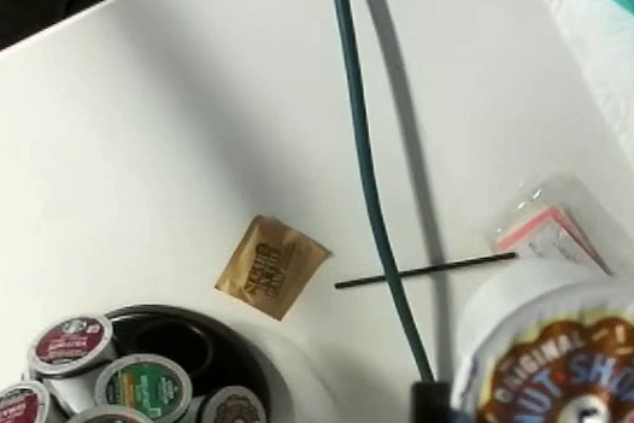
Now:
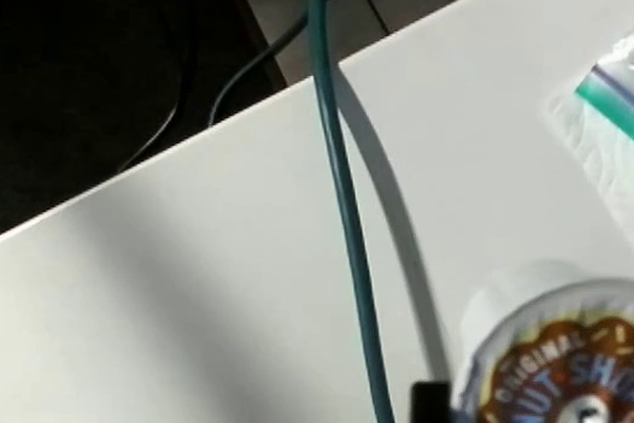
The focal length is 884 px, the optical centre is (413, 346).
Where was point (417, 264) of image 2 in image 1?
[400, 68]
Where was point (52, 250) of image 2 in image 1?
[91, 44]
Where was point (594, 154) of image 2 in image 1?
out of view
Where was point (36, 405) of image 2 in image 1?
[82, 178]
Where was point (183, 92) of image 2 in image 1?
out of view
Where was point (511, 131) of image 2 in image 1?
out of view
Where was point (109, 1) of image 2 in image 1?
out of view
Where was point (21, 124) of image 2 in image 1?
out of view
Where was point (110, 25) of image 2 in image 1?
out of view
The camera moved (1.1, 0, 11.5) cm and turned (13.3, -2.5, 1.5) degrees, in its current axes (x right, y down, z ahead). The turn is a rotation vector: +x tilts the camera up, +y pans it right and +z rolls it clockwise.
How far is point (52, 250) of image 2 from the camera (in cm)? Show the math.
Same point in image 1: (91, 44)
Lens distortion: small
Without the rotation = (91, 44) rotated by (-13.3, 2.5, -1.5) degrees = (144, 270)
Shift in x = 144 - 52 = 92 px
Pixels from centre = 144 - 413 = -269 px
Depth = (focal length * move right - pixels from centre * move ahead) / shift = (884 * 1.1 - (-269) * 11.5) / 92 = (972.4 - (-3093.5)) / 92 = 4065.9 / 92 = 44.2 cm
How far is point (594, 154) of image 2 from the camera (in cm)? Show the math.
Same point in image 1: out of view, so can't triangulate
Depth by eye: about 40.9 cm
